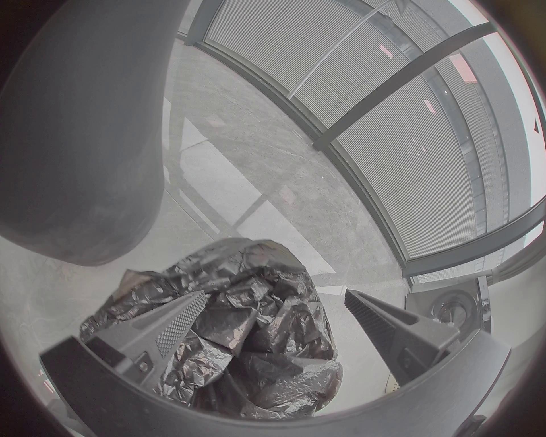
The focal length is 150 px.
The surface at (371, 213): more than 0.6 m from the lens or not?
yes
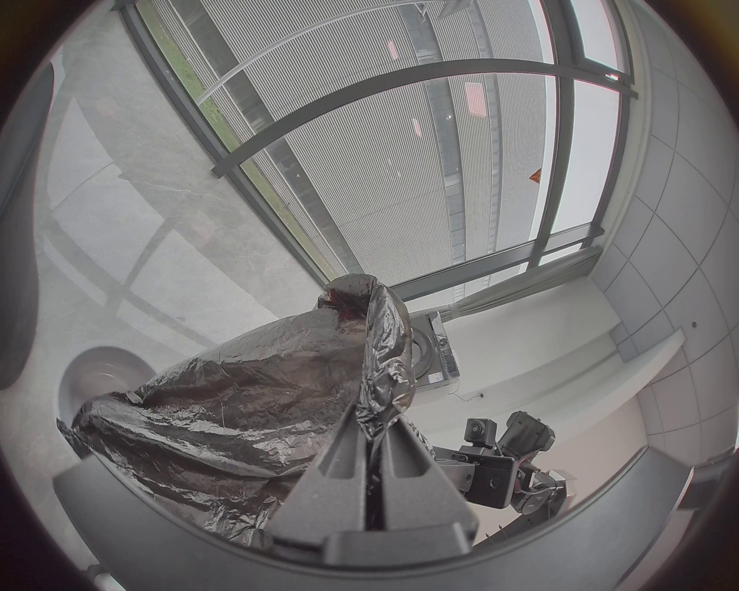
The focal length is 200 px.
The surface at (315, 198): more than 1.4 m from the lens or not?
no
